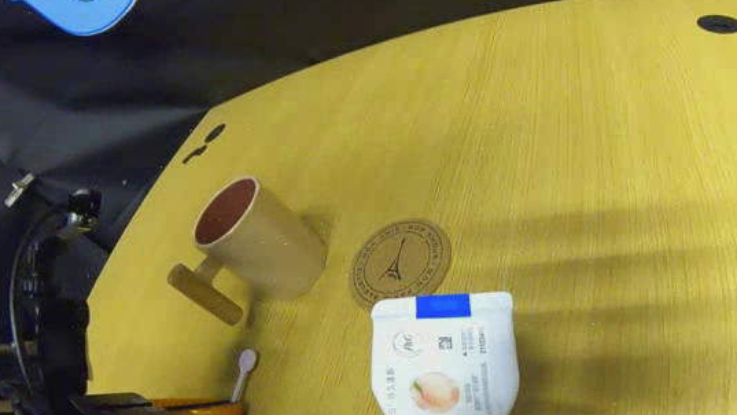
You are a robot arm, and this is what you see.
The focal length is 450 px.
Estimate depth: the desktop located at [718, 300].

Close to 19.2 cm.

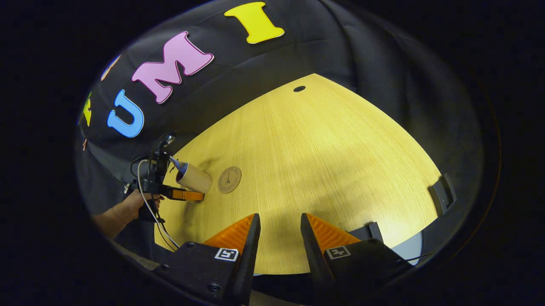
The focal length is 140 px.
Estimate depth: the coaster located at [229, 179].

Close to 36.4 cm.

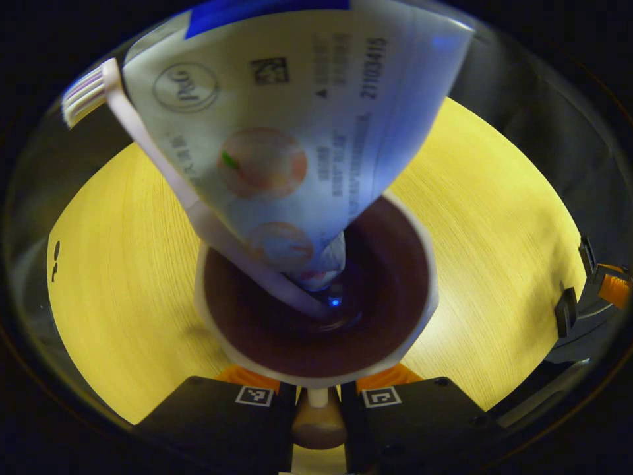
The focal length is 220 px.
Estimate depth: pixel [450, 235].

Close to 18.0 cm.

